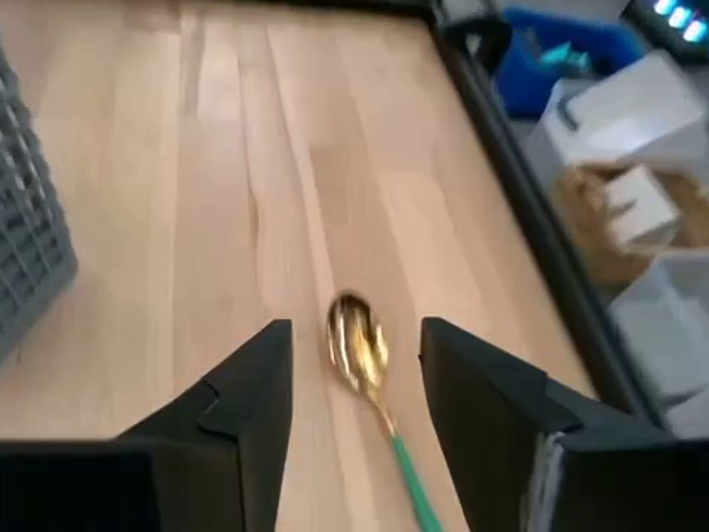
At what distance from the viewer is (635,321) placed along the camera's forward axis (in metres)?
1.460

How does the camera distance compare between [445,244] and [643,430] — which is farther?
[445,244]

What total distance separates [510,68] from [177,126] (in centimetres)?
188.3

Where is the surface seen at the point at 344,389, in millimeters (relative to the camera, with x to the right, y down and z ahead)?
(-6, 66, 259)

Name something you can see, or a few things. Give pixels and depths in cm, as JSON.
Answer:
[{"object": "spoon", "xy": [356, 355], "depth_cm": 26.2}]

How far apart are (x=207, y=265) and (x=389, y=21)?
0.348 meters

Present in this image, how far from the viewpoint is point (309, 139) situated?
36.2 cm

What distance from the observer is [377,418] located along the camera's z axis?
254mm

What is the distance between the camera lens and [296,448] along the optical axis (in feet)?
0.770

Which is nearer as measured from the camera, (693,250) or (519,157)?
(519,157)

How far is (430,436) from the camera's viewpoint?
0.257m

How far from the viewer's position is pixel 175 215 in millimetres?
293

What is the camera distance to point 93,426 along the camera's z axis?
215 mm

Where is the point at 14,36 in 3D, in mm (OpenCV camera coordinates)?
(-267, -180, 347)

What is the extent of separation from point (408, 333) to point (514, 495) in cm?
21.8

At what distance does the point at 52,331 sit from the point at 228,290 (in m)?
0.094

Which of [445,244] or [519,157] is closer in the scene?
[445,244]

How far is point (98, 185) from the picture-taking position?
0.955 feet
